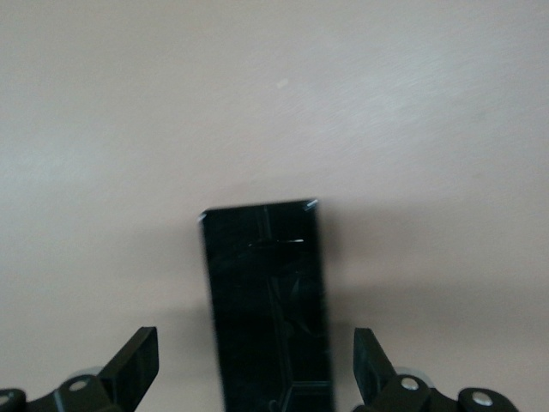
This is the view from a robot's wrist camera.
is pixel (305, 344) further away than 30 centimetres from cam No.
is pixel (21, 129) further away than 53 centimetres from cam No.
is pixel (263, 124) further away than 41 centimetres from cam No.
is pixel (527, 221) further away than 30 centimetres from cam No.
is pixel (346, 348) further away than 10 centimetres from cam Yes.
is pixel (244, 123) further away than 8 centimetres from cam Yes.
